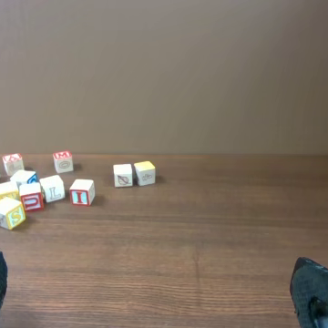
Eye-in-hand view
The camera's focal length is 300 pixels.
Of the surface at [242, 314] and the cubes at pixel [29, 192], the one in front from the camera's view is the surface at [242, 314].
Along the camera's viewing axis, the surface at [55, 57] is 544 millimeters out.
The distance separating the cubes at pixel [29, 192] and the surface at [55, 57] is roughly 270 millimeters.
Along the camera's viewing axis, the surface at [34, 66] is 548 millimeters out.
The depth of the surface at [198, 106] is 601 millimeters.
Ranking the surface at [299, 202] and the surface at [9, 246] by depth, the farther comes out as the surface at [299, 202].
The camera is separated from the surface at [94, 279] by 323 millimeters.
